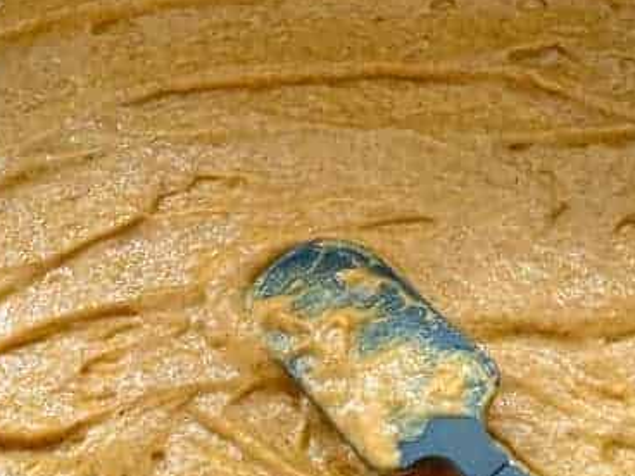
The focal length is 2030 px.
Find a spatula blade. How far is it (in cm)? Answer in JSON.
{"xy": [368, 347], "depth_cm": 64.8}
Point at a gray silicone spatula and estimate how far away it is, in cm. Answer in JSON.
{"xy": [446, 418], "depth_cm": 62.8}
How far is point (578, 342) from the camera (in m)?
0.664
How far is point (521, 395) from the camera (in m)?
0.652
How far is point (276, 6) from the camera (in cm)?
73.7
